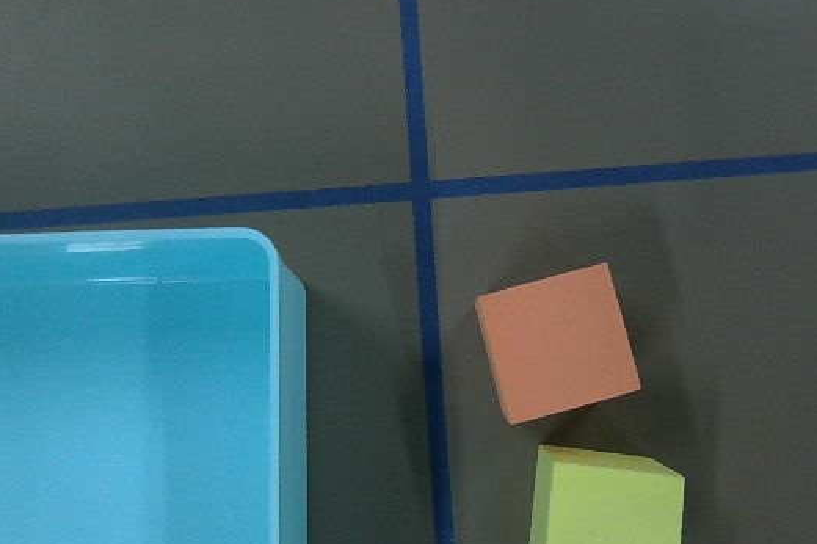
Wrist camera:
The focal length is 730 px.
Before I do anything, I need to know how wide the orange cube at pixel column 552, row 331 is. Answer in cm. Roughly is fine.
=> Approximately 6 cm.
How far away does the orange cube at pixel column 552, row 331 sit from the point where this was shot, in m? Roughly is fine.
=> Estimated at 0.34 m.
